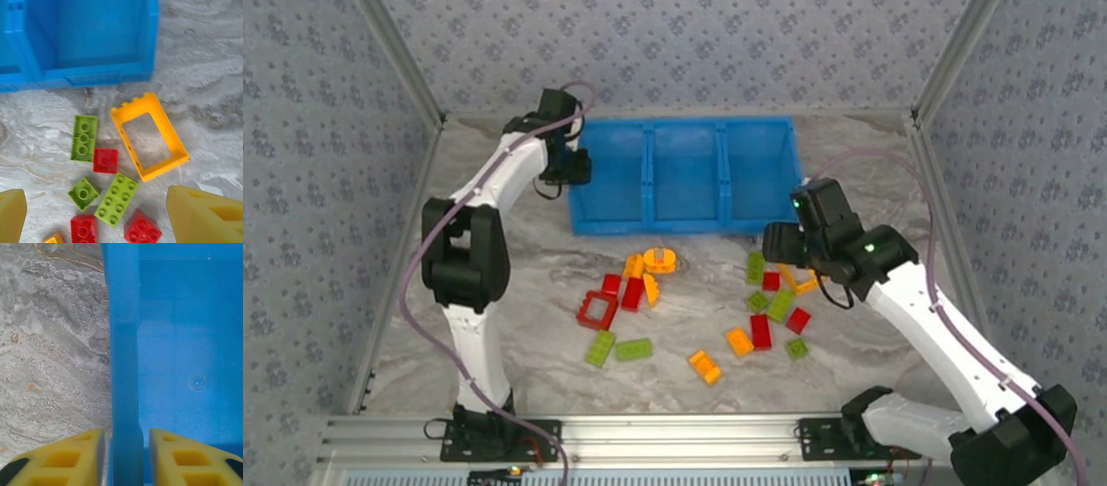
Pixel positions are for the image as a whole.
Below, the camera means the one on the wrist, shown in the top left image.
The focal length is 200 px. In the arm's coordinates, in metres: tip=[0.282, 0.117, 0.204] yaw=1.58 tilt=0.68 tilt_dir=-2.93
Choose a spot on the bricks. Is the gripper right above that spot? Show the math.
Bricks: pixel (104, 160)
Spot straight below the gripper: (116, 177)
Gap right in the image ≈ -0.014 m
Gap up in the image ≈ 0.022 m
Image right, in the arm's axes = (cos(yaw), sin(yaw)) = (cos(1.58), sin(1.58)) = (-0.009, 1.000)
Image up, in the arm's axes = (-sin(yaw), cos(yaw)) = (-1.000, -0.009)
Move = gap right × image right + gap up × image up = -0.014 × (-0.009, 1.000) + 0.022 × (-1.000, -0.009) = (-0.022, -0.014) m
Target = tip + move = (0.282, 0.117) + (-0.022, -0.014) = (0.260, 0.103) m
Distance to move = √((-0.022)² + (-0.014)²) = 0.026 m
Lined up (within 0.02 m)? 0.026 ≥ 0.02, so no
